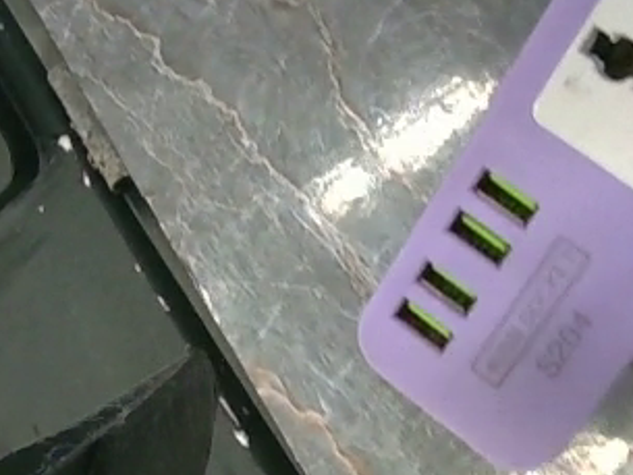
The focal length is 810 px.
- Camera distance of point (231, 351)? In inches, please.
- It's roughly 8.8 in from the lens.
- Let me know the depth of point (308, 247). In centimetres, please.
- Close to 20.6 cm.
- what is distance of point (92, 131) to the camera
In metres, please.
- 0.235 m from the camera.
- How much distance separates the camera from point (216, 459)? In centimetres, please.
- Its depth is about 22.6 cm.
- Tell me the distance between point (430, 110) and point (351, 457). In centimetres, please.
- 9.0 cm or so.
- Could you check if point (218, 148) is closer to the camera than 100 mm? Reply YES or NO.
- NO
